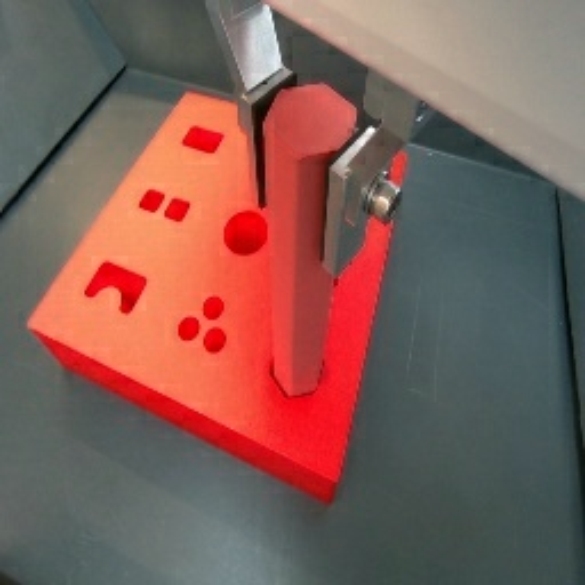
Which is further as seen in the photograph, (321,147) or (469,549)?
(469,549)

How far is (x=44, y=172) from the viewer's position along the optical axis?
15.35 inches

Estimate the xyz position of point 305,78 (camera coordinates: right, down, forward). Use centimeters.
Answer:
(2.2, -18.1, 40.2)

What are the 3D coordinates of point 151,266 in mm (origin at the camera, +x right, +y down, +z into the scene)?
(-102, -15, 271)

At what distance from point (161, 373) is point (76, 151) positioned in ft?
0.929

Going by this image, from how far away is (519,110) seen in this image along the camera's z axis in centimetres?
6.3

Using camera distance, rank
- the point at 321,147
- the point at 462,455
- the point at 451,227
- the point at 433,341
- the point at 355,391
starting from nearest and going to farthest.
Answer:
the point at 321,147
the point at 355,391
the point at 462,455
the point at 433,341
the point at 451,227

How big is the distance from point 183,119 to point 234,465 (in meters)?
0.246

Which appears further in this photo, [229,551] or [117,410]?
[117,410]

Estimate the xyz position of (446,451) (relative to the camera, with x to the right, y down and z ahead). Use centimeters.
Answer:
(11.7, 8.7, 25.9)

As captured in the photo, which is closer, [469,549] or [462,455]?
[469,549]

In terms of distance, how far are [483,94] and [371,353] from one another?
0.785 ft

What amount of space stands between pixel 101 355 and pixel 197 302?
2.69 inches

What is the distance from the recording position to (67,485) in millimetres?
249

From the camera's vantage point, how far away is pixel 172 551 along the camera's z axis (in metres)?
0.231

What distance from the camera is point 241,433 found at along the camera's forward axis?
0.215 m

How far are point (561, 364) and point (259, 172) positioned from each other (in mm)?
287

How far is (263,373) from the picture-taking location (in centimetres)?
23.2

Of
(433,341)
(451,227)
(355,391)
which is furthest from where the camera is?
(451,227)

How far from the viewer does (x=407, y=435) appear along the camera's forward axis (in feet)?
0.866

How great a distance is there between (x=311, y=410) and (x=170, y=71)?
0.400 meters

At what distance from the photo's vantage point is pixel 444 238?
346mm

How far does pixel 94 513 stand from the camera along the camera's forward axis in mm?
242
